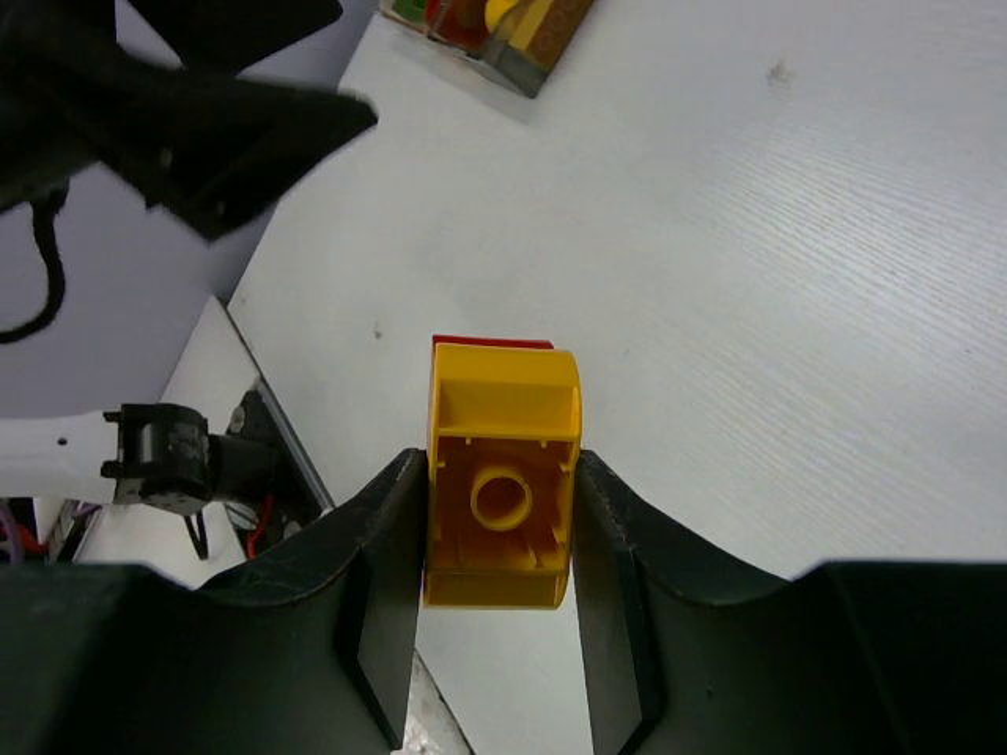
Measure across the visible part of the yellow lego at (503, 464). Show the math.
Real size ≈ 5.8 cm
Endpoints: (498, 606), (508, 342)
Size in pixels = √((508 − 498)² + (606 − 342)²) = 264 px
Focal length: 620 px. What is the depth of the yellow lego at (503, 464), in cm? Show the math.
Depth = focal length × real size ÷ size in pixels = 620 × 5.8 ÷ 264 = 13.6 cm
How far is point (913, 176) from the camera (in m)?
0.293
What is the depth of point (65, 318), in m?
0.699
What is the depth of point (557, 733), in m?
0.357
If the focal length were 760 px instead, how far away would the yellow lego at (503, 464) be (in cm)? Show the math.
Depth = focal length × real size ÷ size in pixels = 760 × 5.8 ÷ 264 = 16.7 cm
